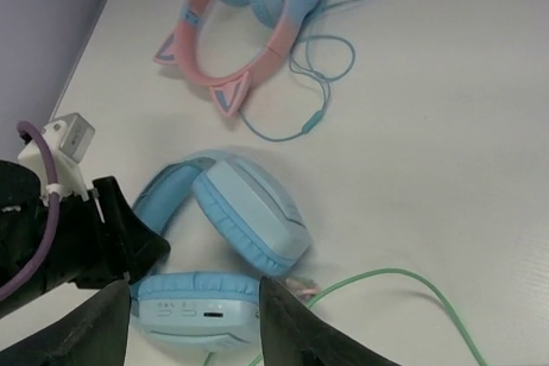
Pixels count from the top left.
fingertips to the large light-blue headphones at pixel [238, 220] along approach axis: 15.4 cm
